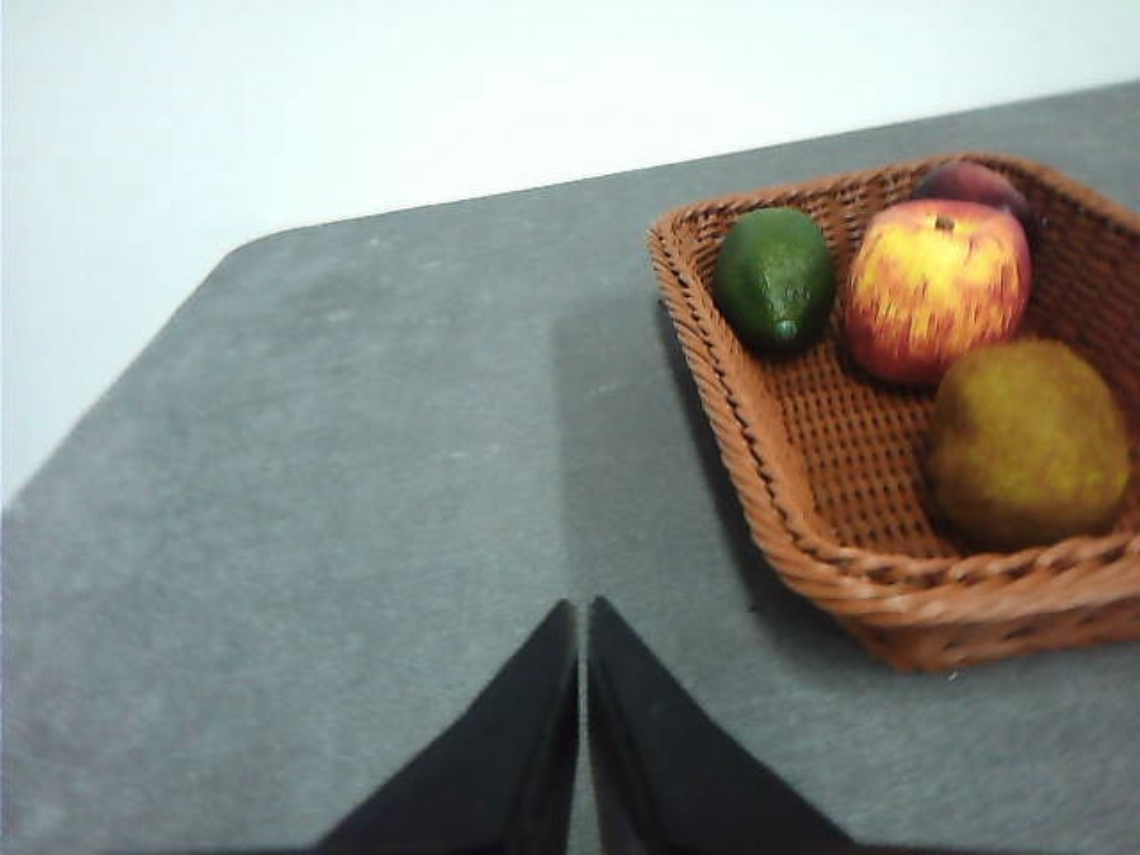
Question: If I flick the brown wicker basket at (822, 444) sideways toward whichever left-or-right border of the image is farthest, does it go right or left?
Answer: left

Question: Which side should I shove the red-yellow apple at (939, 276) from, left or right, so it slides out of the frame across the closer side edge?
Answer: left

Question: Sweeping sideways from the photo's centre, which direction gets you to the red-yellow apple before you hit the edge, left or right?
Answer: right

